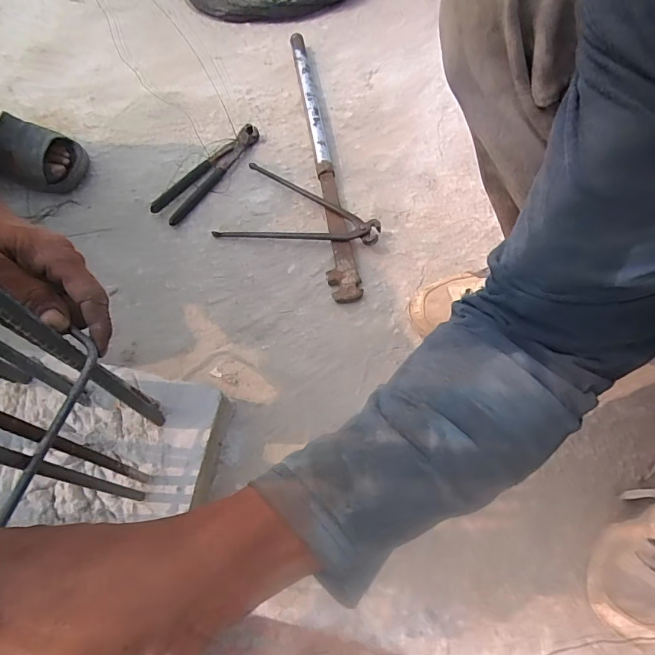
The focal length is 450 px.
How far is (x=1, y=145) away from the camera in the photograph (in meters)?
0.706

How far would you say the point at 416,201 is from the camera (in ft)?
2.282

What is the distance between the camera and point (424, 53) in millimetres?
852

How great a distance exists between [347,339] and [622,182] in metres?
0.418

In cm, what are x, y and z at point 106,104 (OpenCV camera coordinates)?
(-41.7, -42.2, 83.5)

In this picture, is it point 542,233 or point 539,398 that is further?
point 539,398

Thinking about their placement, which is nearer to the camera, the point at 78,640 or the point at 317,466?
the point at 78,640

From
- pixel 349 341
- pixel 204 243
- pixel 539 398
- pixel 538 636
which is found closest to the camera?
pixel 539 398

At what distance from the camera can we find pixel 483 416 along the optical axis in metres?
0.235

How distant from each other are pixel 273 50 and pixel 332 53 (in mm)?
118

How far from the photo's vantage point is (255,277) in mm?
642

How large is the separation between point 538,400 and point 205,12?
1.065m

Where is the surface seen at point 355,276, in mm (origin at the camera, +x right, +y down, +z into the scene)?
(39, -71, 623)

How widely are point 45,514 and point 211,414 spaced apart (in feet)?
0.630

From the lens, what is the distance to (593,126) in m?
0.194

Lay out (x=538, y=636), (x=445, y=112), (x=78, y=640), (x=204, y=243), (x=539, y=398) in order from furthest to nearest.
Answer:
(x=445, y=112)
(x=204, y=243)
(x=538, y=636)
(x=539, y=398)
(x=78, y=640)

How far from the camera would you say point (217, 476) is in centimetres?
51.2

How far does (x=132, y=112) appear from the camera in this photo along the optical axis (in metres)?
0.822

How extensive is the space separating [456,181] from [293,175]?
260 millimetres

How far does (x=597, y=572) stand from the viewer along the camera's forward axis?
443mm

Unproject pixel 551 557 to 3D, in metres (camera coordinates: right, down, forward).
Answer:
(0.232, 0.240, 0.473)

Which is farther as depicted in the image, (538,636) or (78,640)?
(538,636)

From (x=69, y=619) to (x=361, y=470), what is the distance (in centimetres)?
13.0
